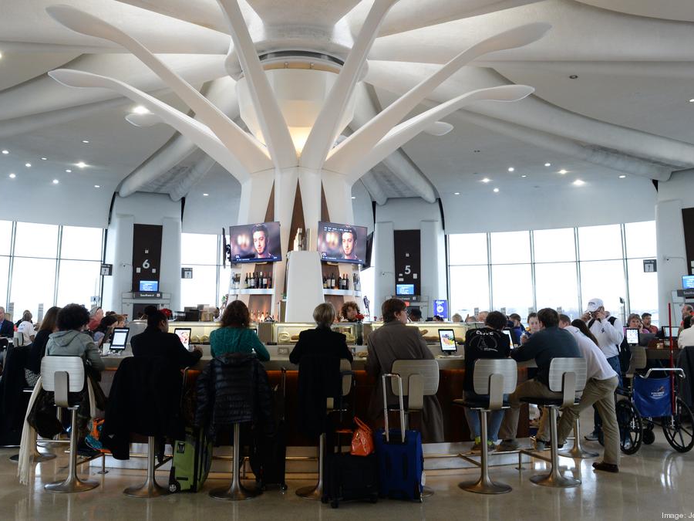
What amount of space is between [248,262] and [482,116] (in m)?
7.50

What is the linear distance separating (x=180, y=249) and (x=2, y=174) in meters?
6.74

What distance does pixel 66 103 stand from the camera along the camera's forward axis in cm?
1303

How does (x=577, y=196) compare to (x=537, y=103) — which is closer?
(x=537, y=103)

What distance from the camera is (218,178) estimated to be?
2131 cm

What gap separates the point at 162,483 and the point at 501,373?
301cm

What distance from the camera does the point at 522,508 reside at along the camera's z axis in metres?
4.48

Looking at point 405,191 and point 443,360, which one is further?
point 405,191

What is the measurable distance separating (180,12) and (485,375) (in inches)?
314

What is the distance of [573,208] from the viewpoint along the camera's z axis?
23.2 metres

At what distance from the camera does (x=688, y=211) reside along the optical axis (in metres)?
19.6

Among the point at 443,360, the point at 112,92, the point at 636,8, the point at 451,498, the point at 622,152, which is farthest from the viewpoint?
the point at 622,152

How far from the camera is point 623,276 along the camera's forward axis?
22995 millimetres

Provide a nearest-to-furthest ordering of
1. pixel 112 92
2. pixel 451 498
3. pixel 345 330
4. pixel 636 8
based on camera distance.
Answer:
pixel 451 498
pixel 345 330
pixel 636 8
pixel 112 92

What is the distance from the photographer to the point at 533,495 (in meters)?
4.84

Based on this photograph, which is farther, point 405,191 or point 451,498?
point 405,191

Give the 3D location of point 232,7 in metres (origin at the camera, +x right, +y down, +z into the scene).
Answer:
(-1.66, -3.66, 8.57)

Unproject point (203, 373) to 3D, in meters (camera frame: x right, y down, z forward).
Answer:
(-1.15, 0.90, 4.72)

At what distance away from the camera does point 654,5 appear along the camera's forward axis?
10378 mm

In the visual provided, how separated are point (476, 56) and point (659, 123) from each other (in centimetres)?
770

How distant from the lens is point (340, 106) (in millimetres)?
10350

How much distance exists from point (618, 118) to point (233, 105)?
31.9ft

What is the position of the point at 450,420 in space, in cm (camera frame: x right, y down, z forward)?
(101, 157, 598)
